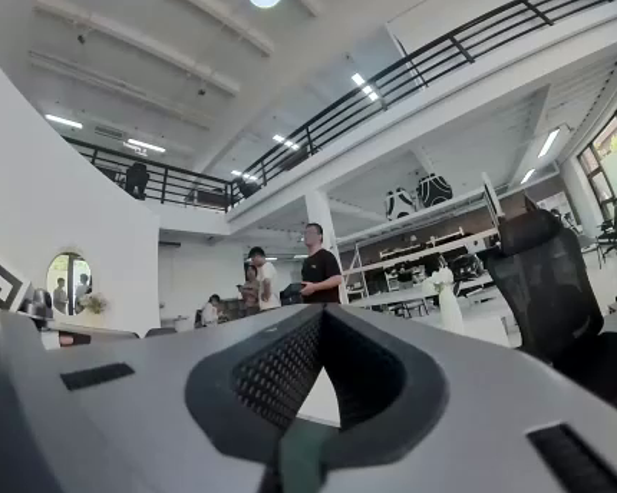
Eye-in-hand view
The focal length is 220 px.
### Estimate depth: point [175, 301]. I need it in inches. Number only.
181.8

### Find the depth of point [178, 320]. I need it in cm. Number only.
436.5

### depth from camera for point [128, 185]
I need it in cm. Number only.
370.4

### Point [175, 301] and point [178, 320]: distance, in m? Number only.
0.466

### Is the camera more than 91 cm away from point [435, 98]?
yes

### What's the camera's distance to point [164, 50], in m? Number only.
3.171

